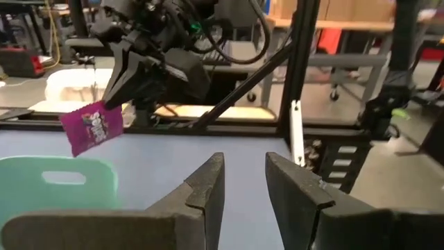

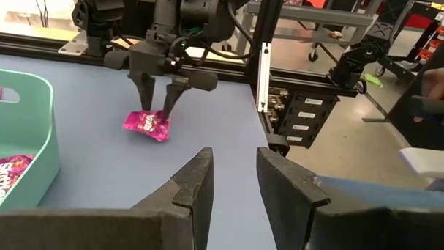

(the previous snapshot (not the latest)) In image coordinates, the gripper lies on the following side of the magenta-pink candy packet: right.
